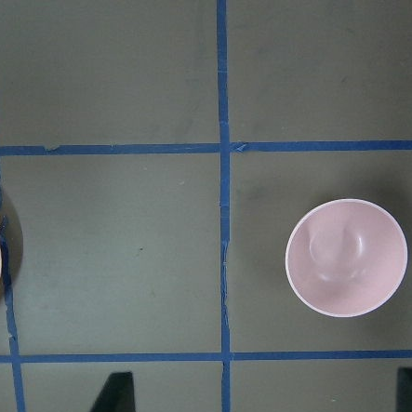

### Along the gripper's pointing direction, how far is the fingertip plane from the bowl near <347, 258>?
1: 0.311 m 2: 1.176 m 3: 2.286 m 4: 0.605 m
1

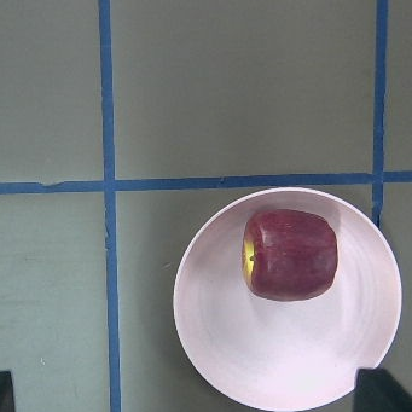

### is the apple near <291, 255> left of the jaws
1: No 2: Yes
1

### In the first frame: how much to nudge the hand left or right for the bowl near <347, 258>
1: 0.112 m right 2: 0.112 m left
1

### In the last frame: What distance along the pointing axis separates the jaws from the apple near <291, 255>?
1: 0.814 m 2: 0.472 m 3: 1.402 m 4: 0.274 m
4

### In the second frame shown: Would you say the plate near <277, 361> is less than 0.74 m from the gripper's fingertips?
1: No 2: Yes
2

